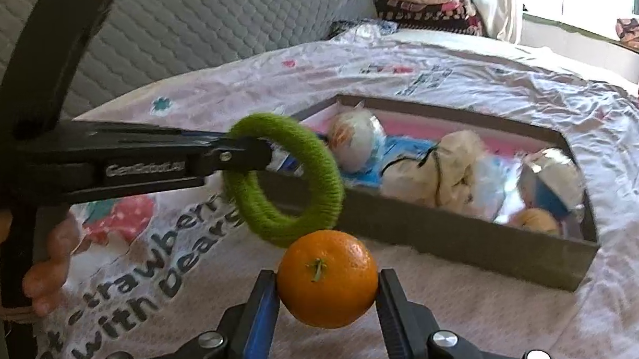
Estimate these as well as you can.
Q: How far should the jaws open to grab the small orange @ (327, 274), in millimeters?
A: Somewhere near 35mm.
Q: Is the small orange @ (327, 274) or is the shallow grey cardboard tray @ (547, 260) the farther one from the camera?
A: The shallow grey cardboard tray is the more distant one.
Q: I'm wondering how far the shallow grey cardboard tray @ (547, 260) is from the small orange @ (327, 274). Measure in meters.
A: Roughly 0.14m.
